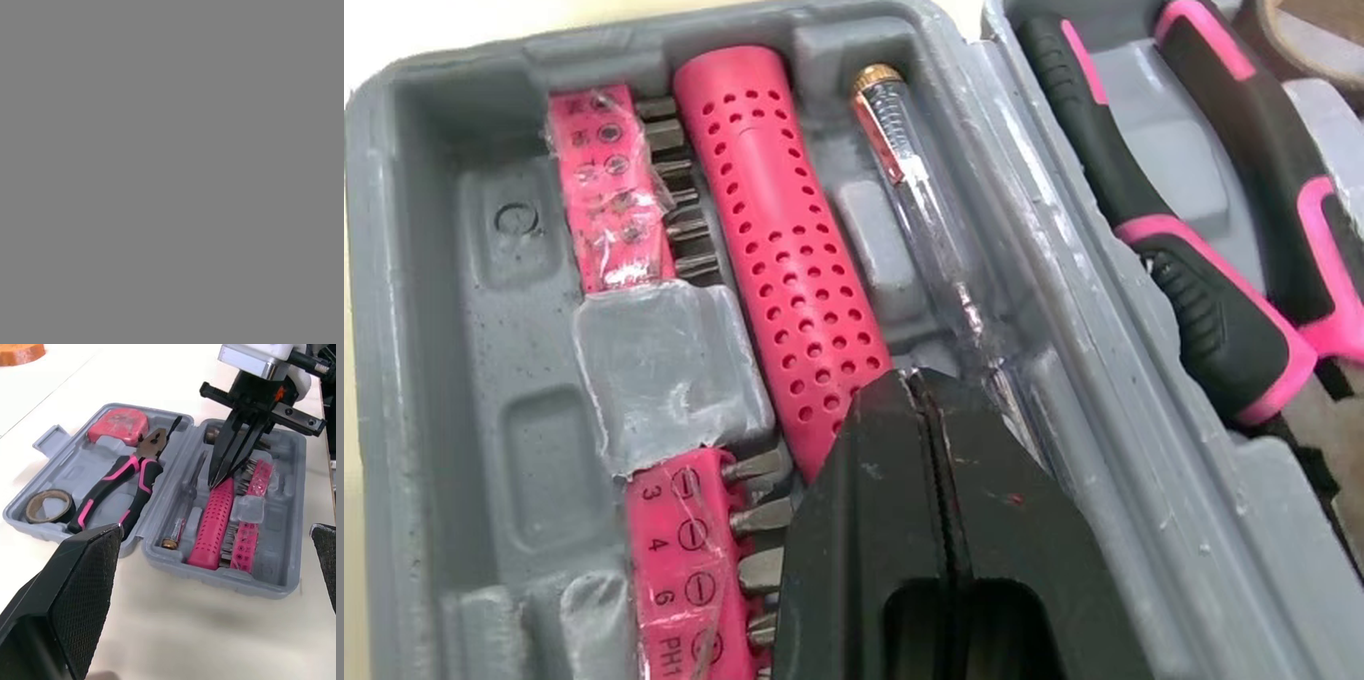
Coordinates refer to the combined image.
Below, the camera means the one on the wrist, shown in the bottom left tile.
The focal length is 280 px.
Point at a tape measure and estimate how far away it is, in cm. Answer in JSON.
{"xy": [116, 425], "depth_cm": 31.8}
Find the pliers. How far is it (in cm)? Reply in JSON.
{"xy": [108, 485], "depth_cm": 26.3}
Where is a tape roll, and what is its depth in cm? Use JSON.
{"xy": [45, 505], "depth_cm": 25.3}
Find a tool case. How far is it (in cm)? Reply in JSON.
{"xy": [57, 477], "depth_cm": 27.7}
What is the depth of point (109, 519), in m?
0.243
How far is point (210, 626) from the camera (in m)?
0.195
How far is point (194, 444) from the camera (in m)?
0.301
